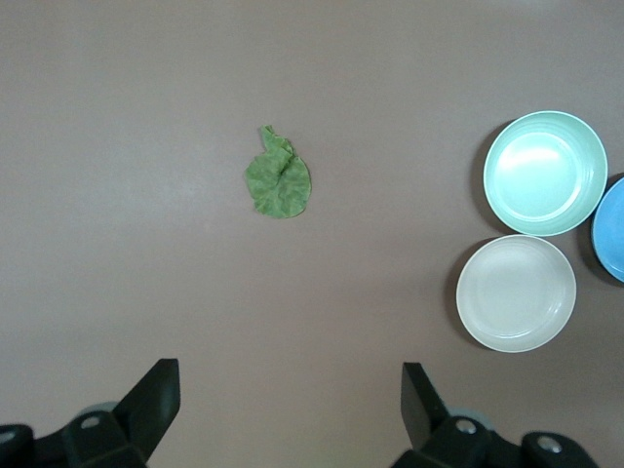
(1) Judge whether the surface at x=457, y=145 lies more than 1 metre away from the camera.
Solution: No
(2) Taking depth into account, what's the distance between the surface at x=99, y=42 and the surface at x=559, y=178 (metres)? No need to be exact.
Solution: Roughly 0.78 metres
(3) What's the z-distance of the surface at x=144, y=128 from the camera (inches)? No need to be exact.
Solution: Roughly 24 inches
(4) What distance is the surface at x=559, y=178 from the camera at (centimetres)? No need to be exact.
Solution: Roughly 62 centimetres
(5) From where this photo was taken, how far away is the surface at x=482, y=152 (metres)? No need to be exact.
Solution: Roughly 0.62 metres
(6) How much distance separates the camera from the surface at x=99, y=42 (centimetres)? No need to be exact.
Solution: Roughly 60 centimetres
